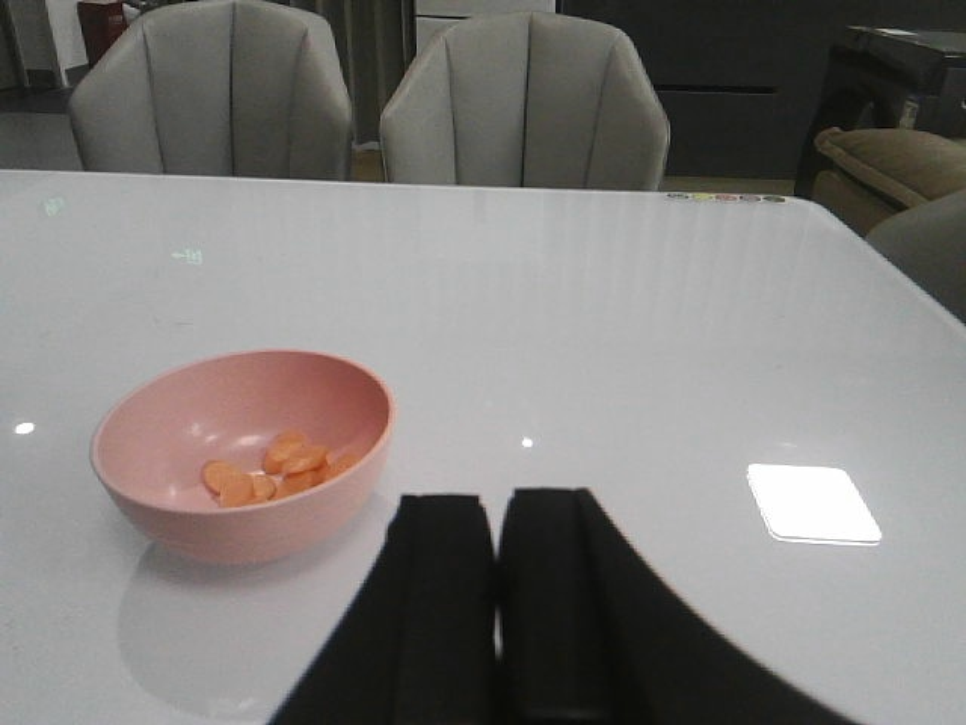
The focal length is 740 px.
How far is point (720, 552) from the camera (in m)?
0.362
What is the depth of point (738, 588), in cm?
34.3
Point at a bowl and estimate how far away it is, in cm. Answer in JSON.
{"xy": [219, 407], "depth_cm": 40.5}
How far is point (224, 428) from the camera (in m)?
0.407
